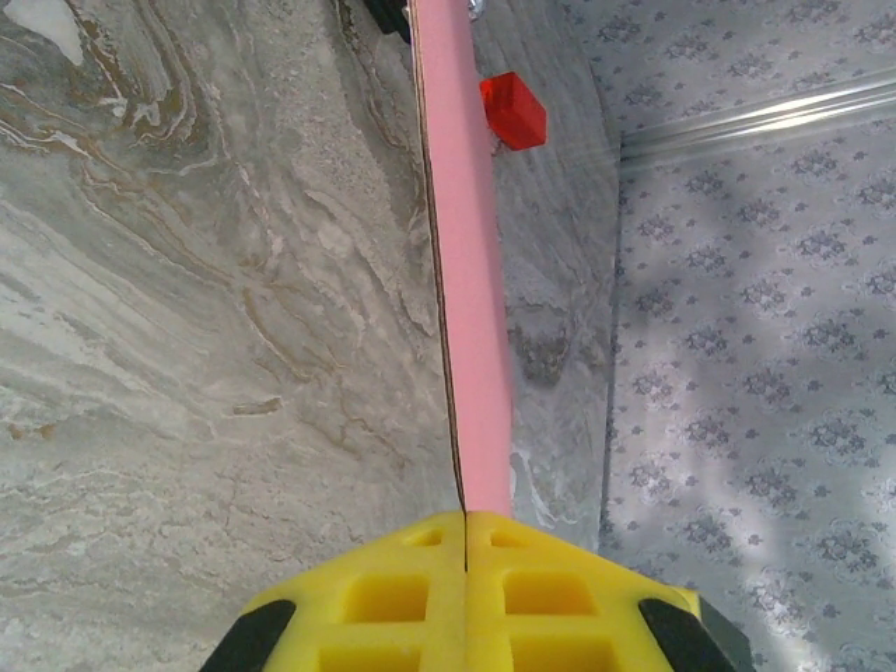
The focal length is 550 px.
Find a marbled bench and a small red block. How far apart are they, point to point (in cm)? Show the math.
Marbled bench: at (210, 280), depth: about 21.4 cm
Small red block: at (513, 111), depth: about 40.1 cm
Offset in the image plane: about 19.9 cm
Depth offset = 40.1 - 21.4 = 18.7 cm
Straight-line distance = sqrt(offset in the image plane^2 + depth offset^2) = sqrt(19.9^2 + 18.7^2) = 27.3 cm
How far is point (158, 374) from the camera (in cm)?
19.5
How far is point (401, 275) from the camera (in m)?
0.318
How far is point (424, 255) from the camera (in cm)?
34.0
